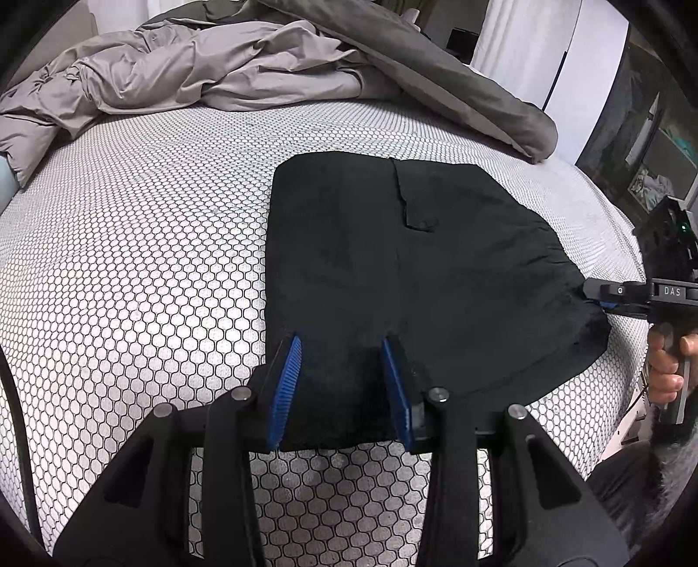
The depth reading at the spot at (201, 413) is 6.6 cm.
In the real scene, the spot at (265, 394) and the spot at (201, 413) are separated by 2.2 cm, point to point.
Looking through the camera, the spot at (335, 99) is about 52.5 cm away.
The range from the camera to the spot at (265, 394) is 7.4 cm.
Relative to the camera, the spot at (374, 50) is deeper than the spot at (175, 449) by 39.7 cm.
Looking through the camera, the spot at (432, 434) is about 6.3 cm away.
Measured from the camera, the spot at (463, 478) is 4.3 cm away.
